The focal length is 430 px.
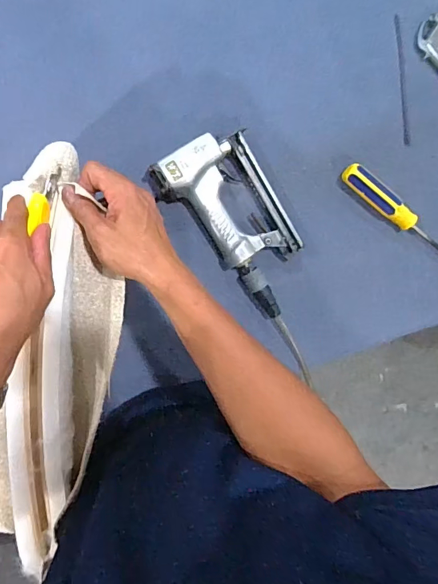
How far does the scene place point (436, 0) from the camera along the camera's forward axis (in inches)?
22.29

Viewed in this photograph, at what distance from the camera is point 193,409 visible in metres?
0.494

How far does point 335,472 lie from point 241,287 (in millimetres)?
298

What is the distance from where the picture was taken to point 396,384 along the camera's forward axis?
1.424 meters

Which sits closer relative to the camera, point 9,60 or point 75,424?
point 75,424

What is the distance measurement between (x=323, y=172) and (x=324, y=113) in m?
0.084

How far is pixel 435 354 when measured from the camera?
1416 millimetres

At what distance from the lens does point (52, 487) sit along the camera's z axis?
0.410m

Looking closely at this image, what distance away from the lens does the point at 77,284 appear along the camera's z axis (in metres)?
0.413

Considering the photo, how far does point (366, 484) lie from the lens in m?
0.343

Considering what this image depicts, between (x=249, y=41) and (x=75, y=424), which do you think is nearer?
(x=75, y=424)

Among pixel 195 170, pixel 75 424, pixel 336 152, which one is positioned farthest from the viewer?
pixel 336 152

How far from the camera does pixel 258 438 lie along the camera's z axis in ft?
1.192

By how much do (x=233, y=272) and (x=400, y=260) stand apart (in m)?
0.227

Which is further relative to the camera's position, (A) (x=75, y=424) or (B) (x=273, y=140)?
(B) (x=273, y=140)

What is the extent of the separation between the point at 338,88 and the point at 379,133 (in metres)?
0.083

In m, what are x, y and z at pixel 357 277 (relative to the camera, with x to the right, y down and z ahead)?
(0.189, -0.023, 0.609)

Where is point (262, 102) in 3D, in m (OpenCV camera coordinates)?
(0.058, -0.261, 0.578)

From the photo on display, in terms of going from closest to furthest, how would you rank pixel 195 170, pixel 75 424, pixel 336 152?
pixel 75 424, pixel 195 170, pixel 336 152

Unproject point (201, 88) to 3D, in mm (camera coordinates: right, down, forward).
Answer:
(-24, -271, 551)

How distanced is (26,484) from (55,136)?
16.86 inches

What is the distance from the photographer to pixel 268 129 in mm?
585

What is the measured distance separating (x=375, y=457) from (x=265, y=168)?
1.154 meters
